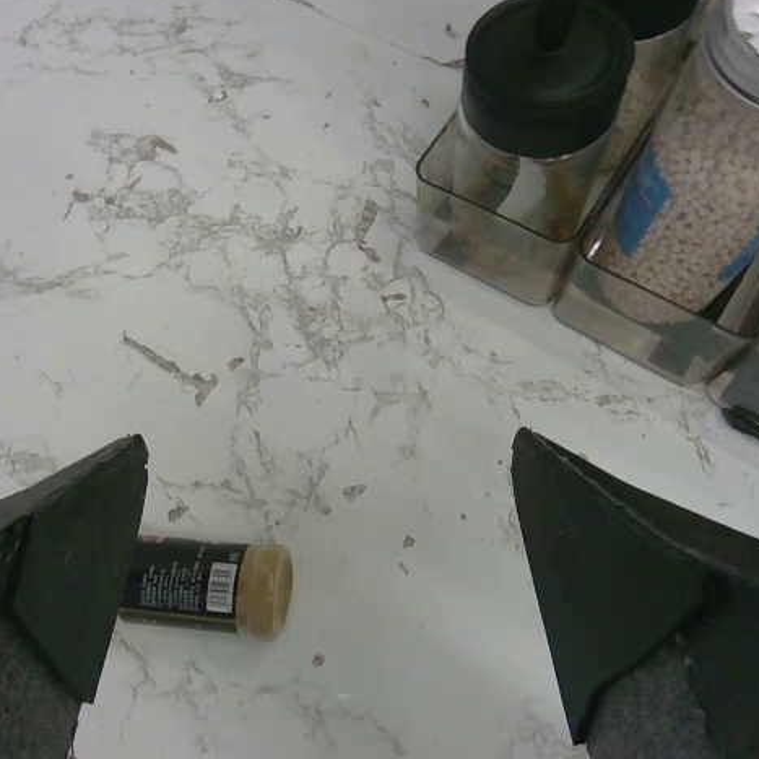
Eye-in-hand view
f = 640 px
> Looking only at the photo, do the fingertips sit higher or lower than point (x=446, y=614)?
Higher
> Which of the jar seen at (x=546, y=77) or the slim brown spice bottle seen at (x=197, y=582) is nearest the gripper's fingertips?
The slim brown spice bottle
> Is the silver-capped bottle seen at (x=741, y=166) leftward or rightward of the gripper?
Right
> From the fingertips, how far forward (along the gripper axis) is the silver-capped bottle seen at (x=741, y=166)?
Approximately 4.0 in
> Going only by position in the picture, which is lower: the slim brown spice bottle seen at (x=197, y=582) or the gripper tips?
The slim brown spice bottle seen at (x=197, y=582)
